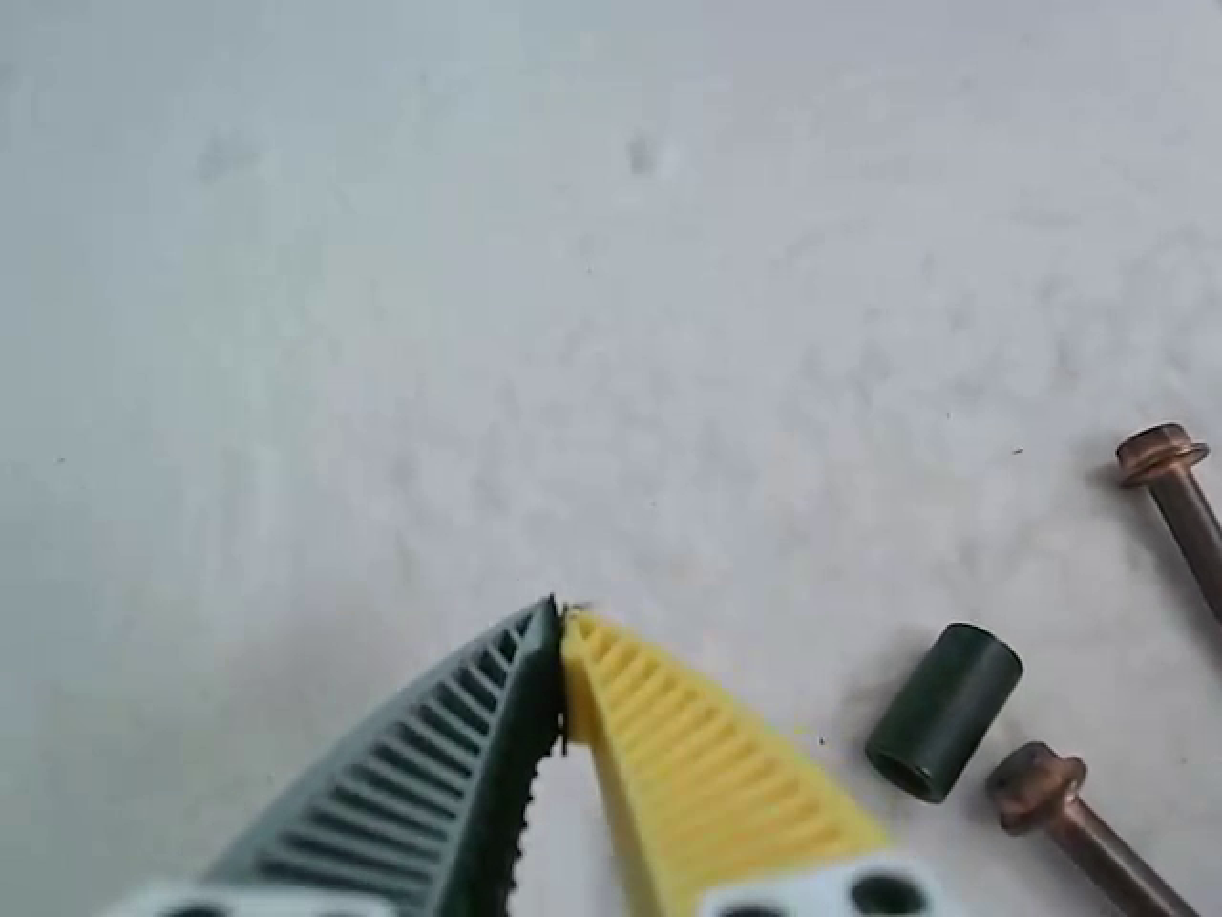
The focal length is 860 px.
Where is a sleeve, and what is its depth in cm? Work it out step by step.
Location: (942, 707)
Opposite edges: (896, 783), (990, 635)
Size in pixels = sqrt((990 - 896)^2 + (783 - 635)^2) = 175 px
True size ≈ 3.8 cm
Distance from the camera = focal length * true size / size in pixels = 860 * 3.8 / 175 = 18.7 cm
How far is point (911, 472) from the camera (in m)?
0.215
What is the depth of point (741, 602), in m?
0.202
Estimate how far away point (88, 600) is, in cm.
20.8
